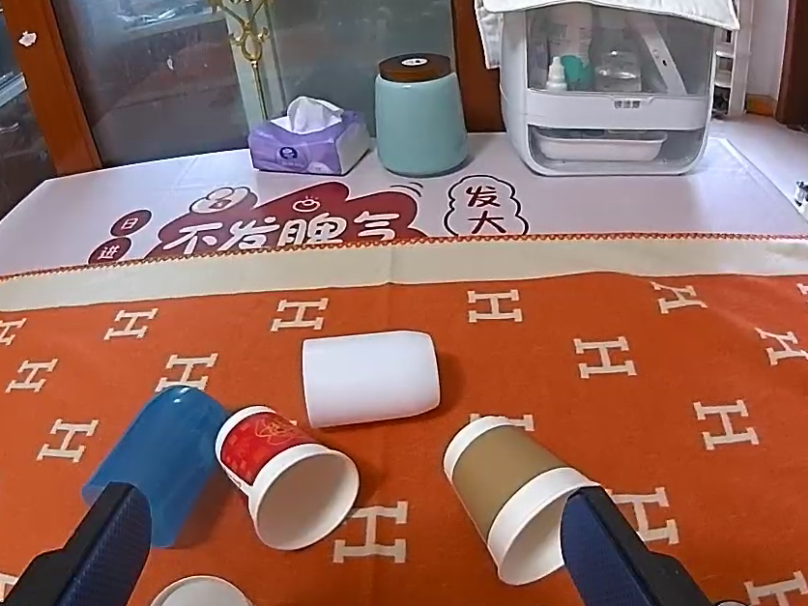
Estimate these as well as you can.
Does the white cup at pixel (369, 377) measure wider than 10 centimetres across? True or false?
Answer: false
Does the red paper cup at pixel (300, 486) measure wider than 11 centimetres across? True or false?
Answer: false
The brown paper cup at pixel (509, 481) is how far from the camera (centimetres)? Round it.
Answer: 32 centimetres
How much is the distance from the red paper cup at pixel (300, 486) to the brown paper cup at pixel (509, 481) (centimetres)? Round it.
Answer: 13 centimetres
